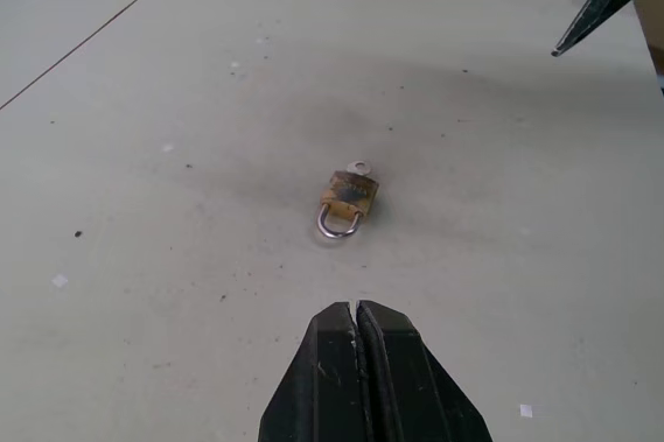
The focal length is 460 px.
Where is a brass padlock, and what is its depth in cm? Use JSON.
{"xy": [348, 198], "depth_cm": 21.9}
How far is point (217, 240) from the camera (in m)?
0.221
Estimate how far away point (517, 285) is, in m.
0.213
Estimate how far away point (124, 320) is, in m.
0.193
